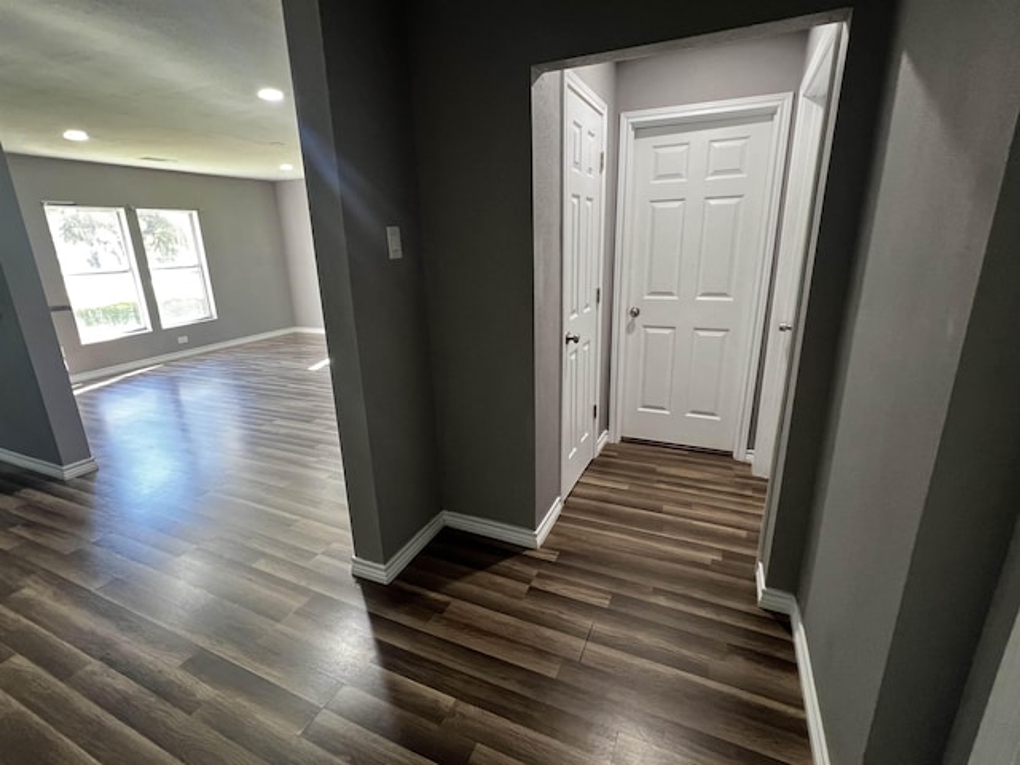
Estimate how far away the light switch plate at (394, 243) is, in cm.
184.2
